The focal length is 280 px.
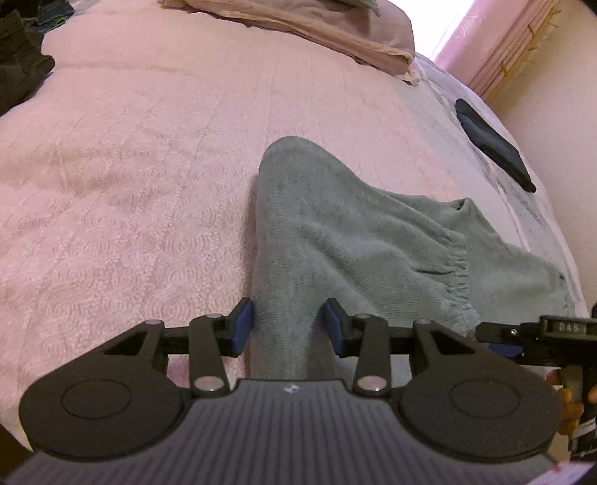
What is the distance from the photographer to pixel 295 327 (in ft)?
0.47

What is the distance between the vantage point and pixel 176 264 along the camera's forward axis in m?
0.16

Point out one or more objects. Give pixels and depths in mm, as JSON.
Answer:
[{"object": "dark garment", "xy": [492, 146], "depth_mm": 579}, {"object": "pink bedspread", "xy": [130, 168], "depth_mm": 189}]

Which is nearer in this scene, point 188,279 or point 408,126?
point 188,279

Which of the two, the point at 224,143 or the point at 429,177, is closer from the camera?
the point at 224,143

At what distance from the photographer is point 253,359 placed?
13.7cm

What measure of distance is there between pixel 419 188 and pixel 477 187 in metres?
0.20

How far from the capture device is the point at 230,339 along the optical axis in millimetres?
100

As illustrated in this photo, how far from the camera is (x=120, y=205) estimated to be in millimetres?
169

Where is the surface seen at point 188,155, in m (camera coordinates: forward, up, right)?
(0.220, 0.083, -0.094)

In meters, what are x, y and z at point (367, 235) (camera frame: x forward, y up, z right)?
(0.201, 0.011, 0.052)

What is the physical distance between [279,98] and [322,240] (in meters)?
0.25

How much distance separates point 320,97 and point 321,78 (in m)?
0.08

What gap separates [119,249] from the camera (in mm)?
153

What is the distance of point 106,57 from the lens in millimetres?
267

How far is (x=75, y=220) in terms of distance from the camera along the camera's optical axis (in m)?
0.15

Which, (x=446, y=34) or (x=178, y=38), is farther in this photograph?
(x=446, y=34)

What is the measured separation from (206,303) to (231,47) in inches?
17.30
